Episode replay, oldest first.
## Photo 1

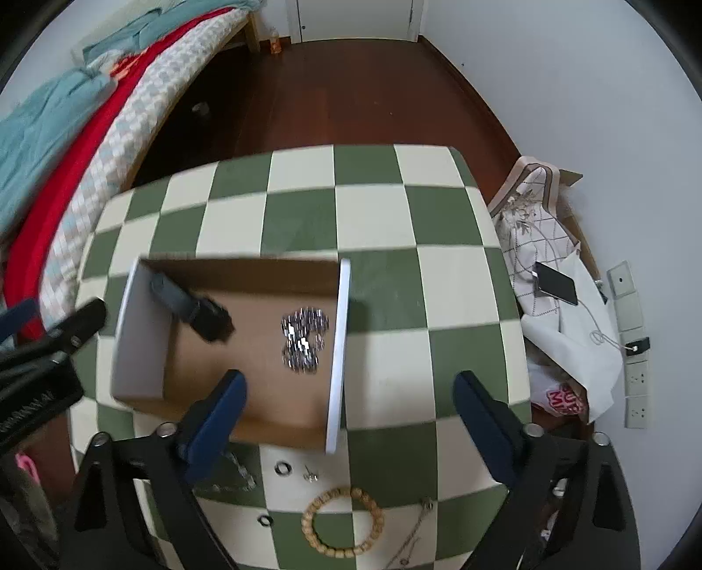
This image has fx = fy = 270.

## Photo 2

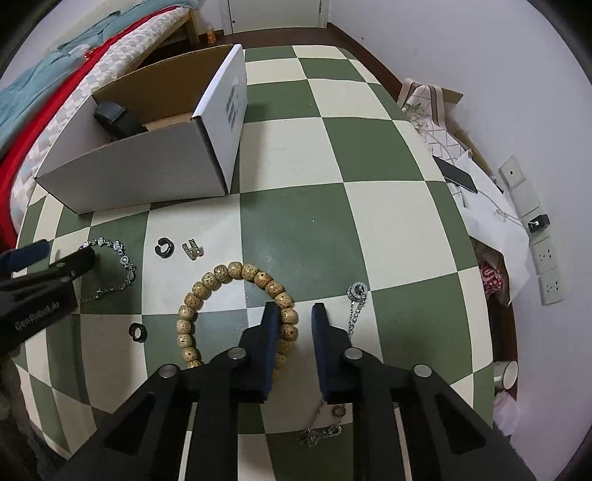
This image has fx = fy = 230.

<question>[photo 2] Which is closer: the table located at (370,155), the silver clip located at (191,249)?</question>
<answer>The silver clip.</answer>
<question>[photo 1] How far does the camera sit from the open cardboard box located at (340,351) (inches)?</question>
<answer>About 6 in.</answer>
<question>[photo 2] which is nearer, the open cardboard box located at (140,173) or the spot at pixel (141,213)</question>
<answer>The open cardboard box located at (140,173).</answer>
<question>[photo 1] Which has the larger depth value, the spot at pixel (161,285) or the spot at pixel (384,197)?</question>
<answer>The spot at pixel (384,197).</answer>
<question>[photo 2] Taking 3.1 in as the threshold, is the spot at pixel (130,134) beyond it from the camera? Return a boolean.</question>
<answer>True</answer>
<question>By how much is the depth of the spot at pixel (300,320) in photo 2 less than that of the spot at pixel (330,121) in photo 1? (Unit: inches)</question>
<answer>31 in.</answer>
